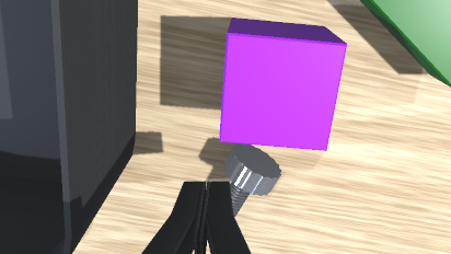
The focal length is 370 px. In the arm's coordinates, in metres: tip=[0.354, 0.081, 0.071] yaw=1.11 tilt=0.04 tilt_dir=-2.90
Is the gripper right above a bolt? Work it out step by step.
Bolt: at (250, 173)
Spot straight below the gripper: (216, 140)
Offset right in the picture ≈ 0.018 m
Offset up in the picture ≈ -0.005 m
Picture right, in the arm's axes = (cos(yaw), sin(yaw)) = (cos(1.11), sin(1.11)) = (0.445, 0.896)
Picture up, in the arm's axes = (-sin(yaw), cos(yaw)) = (-0.896, 0.445)
Move = offset right × picture right + offset up × picture up = 0.018 × (0.445, 0.896) + (-0.005) × (-0.896, 0.445) = (0.012, 0.014) m
New position = tip + move = (0.354, 0.081) + (0.012, 0.014) = (0.366, 0.095) m
Length of the move = √(0.012² + 0.014²) = 0.018 m
Lined up (within 0.02 m)? 0.018 < 0.02, so yes
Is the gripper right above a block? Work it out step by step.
Block: at (280, 83)
Spot straight below the gripper: (216, 140)
Offset right in the picture ≈ 0.029 m
Offset up in the picture ≈ 0.047 m
Picture right, in the arm's axes = (cos(yaw), sin(yaw)) = (cos(1.11), sin(1.11)) = (0.445, 0.896)
Picture up, in the arm's axes = (-sin(yaw), cos(yaw)) = (-0.896, 0.445)
Move = offset right × picture right + offset up × picture up = 0.029 × (0.445, 0.896) + 0.047 × (-0.896, 0.445) = (-0.029, 0.047) m
New position = tip + move = (0.354, 0.081) + (-0.029, 0.047) = (0.325, 0.128) m
Length of the move = √((-0.029)² + 0.047²) = 0.055 m
Lined up (within 0.02 m)? 0.055 ≥ 0.02, so no
